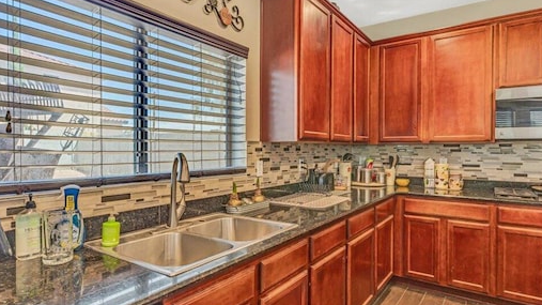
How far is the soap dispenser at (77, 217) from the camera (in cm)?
129.6
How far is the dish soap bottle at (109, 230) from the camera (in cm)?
136.2
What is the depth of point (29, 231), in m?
1.179
